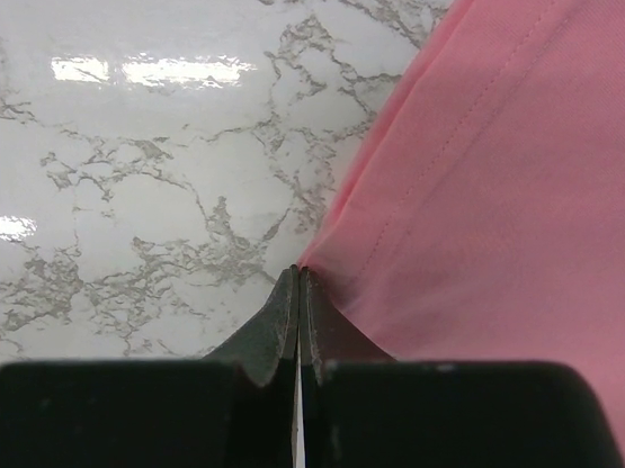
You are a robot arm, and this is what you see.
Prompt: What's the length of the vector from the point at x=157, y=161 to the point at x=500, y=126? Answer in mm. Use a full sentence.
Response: The distance from the point at x=157, y=161 to the point at x=500, y=126 is 103 mm.

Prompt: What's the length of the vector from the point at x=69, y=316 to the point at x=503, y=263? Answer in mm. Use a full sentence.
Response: The distance from the point at x=69, y=316 to the point at x=503, y=263 is 160 mm.

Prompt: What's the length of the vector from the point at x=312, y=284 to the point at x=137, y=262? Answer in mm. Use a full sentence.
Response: The distance from the point at x=312, y=284 to the point at x=137, y=262 is 66 mm.

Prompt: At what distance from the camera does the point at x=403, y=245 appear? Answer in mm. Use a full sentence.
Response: In camera coordinates, the point at x=403, y=245 has a depth of 143 mm.

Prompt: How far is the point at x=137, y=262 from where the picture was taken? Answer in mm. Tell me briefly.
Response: The depth at the point at x=137, y=262 is 155 mm.

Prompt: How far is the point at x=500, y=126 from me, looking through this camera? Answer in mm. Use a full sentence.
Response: The camera is separated from the point at x=500, y=126 by 124 mm.

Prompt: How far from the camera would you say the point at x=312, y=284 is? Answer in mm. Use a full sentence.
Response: The distance from the camera to the point at x=312, y=284 comes out to 132 mm.

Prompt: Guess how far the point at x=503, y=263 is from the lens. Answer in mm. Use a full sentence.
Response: The distance between the lens and the point at x=503, y=263 is 145 mm.

